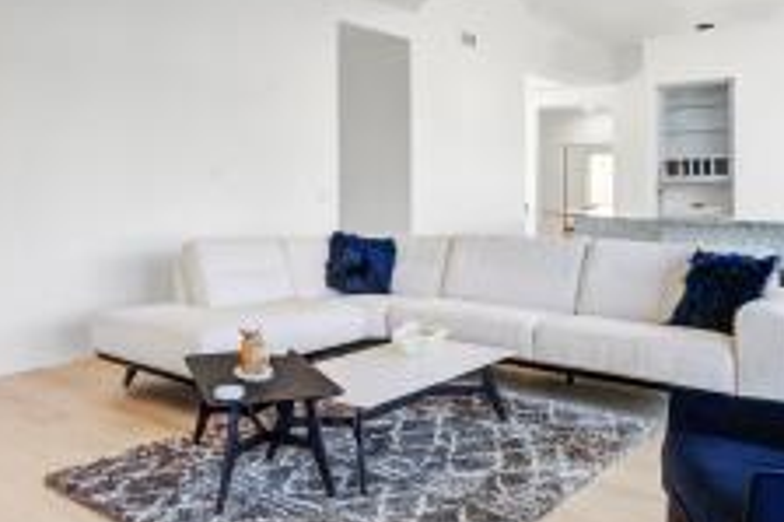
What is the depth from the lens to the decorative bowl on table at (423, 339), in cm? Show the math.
Opposite edges: (391, 338), (448, 337)
Physical size across the view ~ 27.5 cm
Apparent size = sqrt((448 - 391)**2 + (338 - 337)**2) = 57 px
Focal length ~ 750 px
Distance = focal length * physical size / apparent size = 750 * 27.5 / 57 = 361.8 cm
